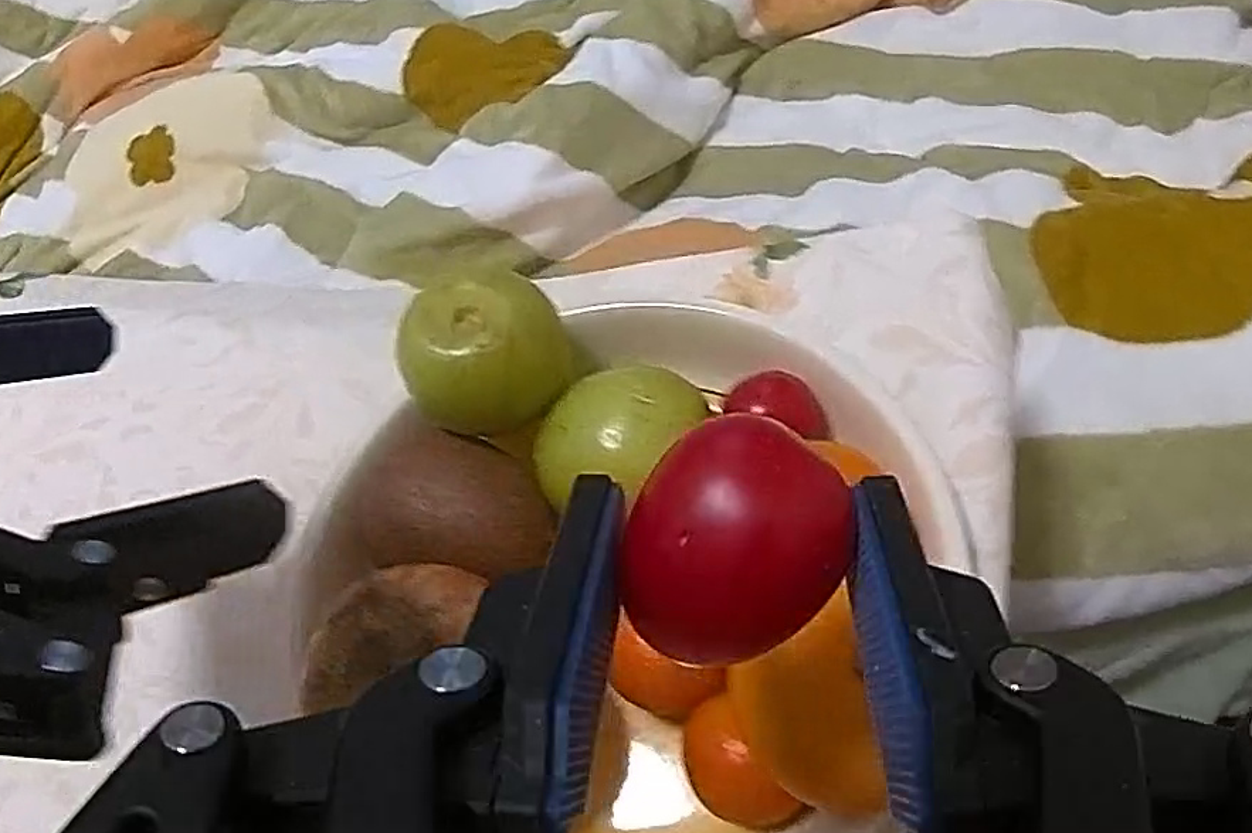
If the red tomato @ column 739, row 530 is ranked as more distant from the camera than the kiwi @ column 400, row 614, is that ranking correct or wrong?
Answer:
wrong
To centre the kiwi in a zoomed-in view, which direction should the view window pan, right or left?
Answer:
left
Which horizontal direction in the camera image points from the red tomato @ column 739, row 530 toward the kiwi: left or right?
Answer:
left
